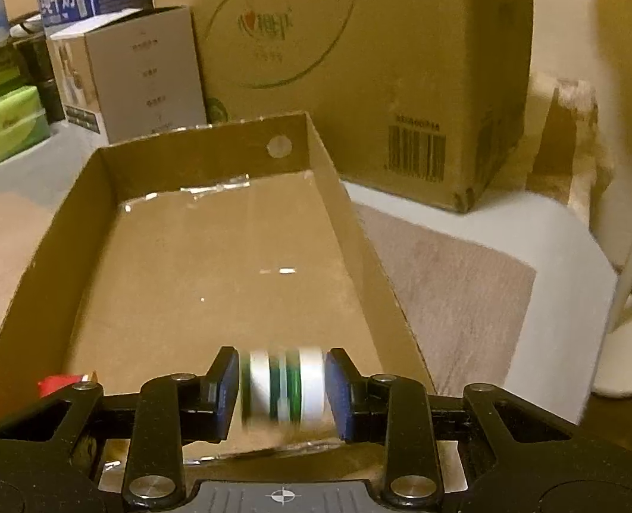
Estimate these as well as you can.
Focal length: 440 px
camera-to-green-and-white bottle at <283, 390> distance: 13cm.
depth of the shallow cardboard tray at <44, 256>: 26cm.
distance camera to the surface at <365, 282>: 27cm.
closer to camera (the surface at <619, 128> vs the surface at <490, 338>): The surface at <490, 338>.
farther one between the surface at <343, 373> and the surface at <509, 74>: The surface at <509, 74>.
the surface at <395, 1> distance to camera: 30cm.
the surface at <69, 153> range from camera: 56cm.
